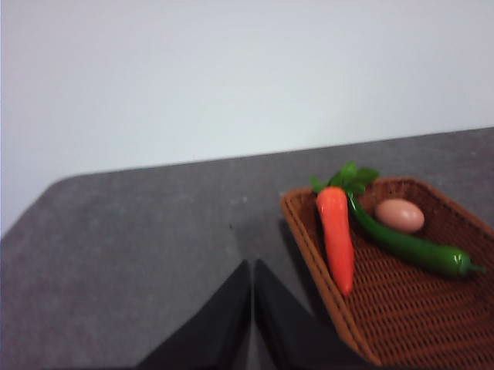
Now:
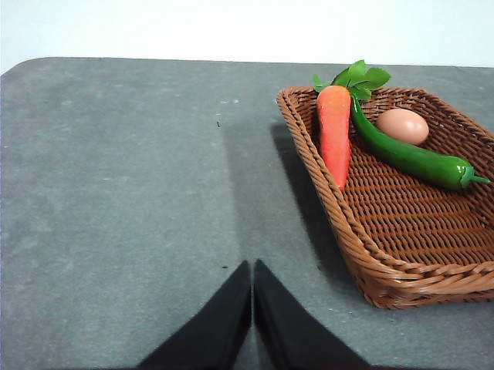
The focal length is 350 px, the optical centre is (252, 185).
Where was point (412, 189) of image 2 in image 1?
[416, 280]
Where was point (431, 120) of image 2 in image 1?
[425, 207]
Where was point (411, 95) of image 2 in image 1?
[402, 184]
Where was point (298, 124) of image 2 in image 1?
[301, 232]
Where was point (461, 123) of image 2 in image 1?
[452, 210]
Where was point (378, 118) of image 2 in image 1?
[376, 208]
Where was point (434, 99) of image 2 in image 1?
[424, 187]
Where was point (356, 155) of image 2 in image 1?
[361, 247]
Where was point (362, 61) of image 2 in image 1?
[352, 162]
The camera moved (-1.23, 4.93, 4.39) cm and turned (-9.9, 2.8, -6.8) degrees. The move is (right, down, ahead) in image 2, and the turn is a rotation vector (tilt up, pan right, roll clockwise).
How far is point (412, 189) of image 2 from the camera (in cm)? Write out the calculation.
Same point in image 1: (416, 280)
Lens distortion: small
Without the rotation = (416, 280) rotated by (9.9, -2.8, 6.8) degrees = (382, 233)
Parallax in y = 233 - 189 = 44 px
Pixels from centre = 233 - 185 = 48 px
Depth = (focal length · move down - pixels from centre · move ahead) / parallax = (350 · 4.93 - 48 · 4.39) / 44 = (1725.5 - 210.72) / 44 = 1514.78 / 44 = 34.4 cm
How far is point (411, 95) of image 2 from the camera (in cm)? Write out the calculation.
Same point in image 1: (402, 184)
Lens distortion: small
Without the rotation = (402, 184) rotated by (9.9, -2.8, 6.8) degrees = (386, 140)
Parallax in y = 140 - 95 = 45 px
Pixels from centre = 140 - 185 = -45 px
Depth = (focal length · move down - pixels from centre · move ahead) / parallax = (350 · 4.93 - (-45) · 4.39) / 45 = (1725.5 - (-197.55)) / 45 = 1923.05 / 45 = 42.7 cm
